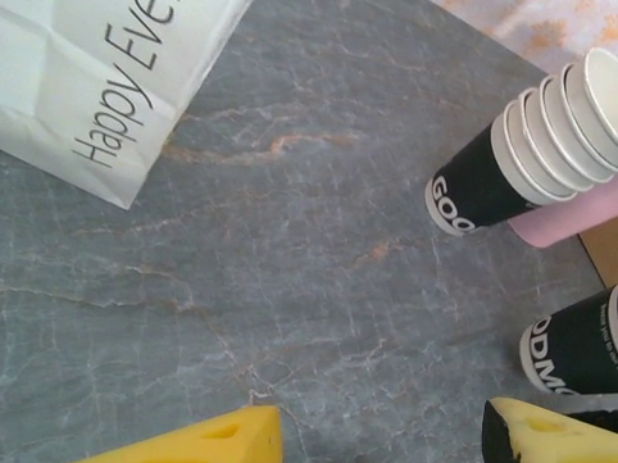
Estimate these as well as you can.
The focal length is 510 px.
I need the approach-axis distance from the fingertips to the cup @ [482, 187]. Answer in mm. 309 mm
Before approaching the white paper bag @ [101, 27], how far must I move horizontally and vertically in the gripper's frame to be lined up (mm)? Left 108 mm, up 62 mm
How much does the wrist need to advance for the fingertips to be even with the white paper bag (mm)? 136 mm
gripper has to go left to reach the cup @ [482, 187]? No
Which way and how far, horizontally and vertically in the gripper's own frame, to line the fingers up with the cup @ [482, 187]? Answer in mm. Right 78 mm, down 65 mm
